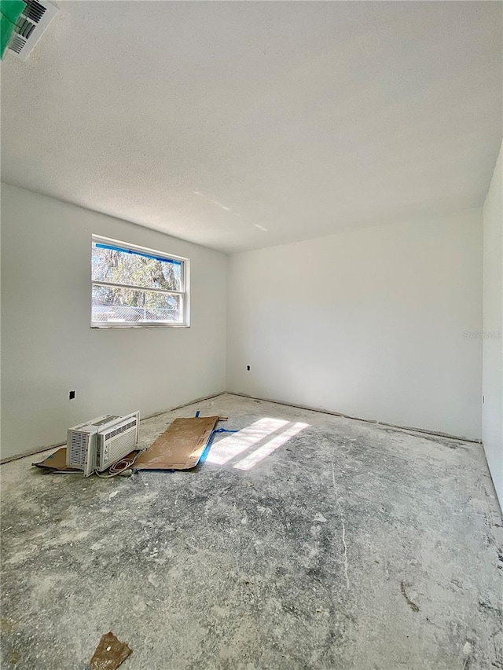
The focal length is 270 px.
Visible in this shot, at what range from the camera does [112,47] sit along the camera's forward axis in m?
1.25

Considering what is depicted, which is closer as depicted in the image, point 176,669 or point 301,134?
point 176,669

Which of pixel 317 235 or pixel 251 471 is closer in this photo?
pixel 251 471

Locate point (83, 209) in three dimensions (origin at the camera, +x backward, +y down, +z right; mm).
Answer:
(-3062, -1420, -1895)

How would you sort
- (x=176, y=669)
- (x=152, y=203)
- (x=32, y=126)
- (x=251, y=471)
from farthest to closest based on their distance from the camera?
(x=152, y=203)
(x=251, y=471)
(x=32, y=126)
(x=176, y=669)

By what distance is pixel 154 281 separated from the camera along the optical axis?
3.95 m

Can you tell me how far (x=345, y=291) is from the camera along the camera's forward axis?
387 centimetres

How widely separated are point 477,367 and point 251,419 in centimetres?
273

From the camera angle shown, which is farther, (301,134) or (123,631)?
(301,134)

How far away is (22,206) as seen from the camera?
2623 mm

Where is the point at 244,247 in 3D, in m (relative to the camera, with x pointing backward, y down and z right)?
(-4.64, -1.49, -0.13)

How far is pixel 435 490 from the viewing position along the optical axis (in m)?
2.16

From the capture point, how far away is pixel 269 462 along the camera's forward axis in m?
2.58

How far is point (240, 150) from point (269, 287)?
2.70 meters

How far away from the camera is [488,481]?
2.28 metres

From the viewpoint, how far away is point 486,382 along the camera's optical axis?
2.70 meters

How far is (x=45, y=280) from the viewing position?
9.20 feet

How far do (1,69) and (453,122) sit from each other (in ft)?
8.31

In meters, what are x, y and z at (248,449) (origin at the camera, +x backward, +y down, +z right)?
(-2.84, 1.20, -0.03)

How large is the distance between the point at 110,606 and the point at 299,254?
13.7 feet

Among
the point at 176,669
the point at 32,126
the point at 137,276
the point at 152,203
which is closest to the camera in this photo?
the point at 176,669

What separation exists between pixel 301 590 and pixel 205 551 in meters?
0.56

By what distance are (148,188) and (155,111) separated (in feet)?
3.33
